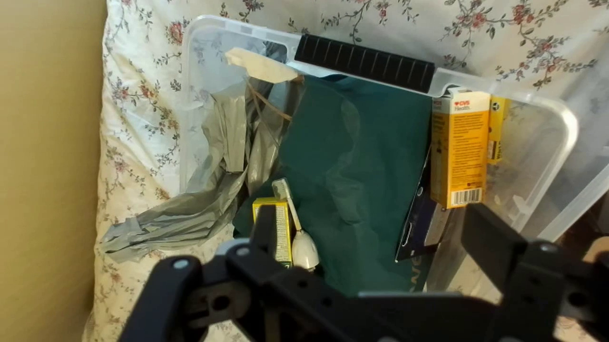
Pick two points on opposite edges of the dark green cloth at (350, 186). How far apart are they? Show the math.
True size ≈ 15.8 cm
Endpoints: (289, 186), (416, 186)
Apparent size = 416 - 289 = 127 px
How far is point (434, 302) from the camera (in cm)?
9.4
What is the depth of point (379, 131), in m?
0.357
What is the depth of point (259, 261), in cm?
11.0
